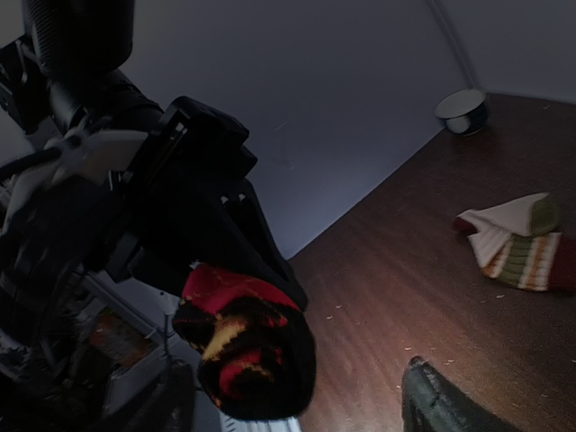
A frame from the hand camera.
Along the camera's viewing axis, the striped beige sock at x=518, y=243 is 31 cm out.
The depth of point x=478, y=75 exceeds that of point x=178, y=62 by 11 cm.
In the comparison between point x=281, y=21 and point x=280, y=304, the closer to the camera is point x=280, y=304.
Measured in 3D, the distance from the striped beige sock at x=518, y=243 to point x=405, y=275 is 16 cm.
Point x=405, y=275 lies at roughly 41 cm from the camera.
